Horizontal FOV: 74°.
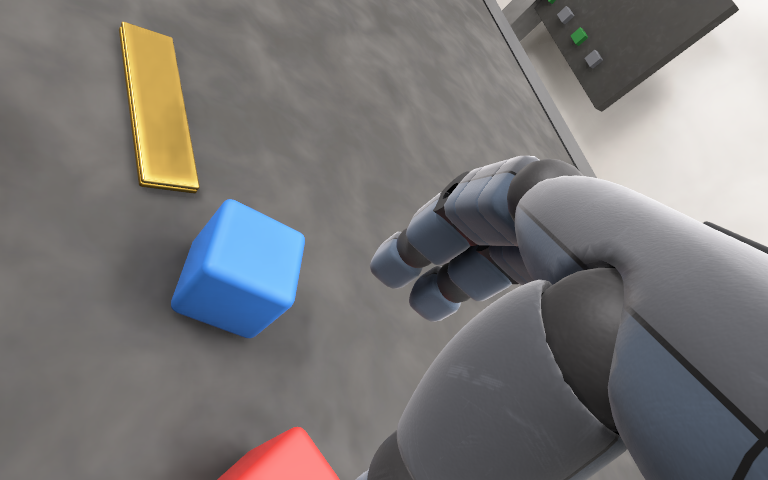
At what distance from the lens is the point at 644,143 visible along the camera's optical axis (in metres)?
2.166

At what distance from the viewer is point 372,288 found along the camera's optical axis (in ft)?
1.231

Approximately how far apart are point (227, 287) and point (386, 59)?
1.350ft

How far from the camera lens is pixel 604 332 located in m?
0.066

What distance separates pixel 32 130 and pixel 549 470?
0.305 meters

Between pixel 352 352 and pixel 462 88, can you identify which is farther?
pixel 462 88

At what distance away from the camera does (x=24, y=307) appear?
0.747 feet

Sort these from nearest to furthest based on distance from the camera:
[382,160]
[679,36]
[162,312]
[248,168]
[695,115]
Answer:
1. [162,312]
2. [248,168]
3. [382,160]
4. [679,36]
5. [695,115]

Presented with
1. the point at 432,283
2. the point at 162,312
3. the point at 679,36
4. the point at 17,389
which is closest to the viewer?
the point at 432,283

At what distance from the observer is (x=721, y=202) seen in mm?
1946

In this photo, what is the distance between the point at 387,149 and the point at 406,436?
0.420m

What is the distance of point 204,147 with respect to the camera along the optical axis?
1.122 feet

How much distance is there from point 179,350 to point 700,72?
2.341 meters

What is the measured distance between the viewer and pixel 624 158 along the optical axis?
2223 millimetres

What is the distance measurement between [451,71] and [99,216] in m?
0.525

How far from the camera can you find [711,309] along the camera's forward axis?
55 millimetres

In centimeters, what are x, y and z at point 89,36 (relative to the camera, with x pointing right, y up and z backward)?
(-18.9, 13.1, -32.9)

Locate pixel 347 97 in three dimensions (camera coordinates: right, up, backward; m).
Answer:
(-0.035, 0.136, -0.487)

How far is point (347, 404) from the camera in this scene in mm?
310

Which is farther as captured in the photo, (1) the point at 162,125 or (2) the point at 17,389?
(1) the point at 162,125

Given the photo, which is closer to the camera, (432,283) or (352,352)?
(432,283)

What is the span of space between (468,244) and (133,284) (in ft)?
0.619

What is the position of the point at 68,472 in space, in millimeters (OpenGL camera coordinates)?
(-128, -94, -208)
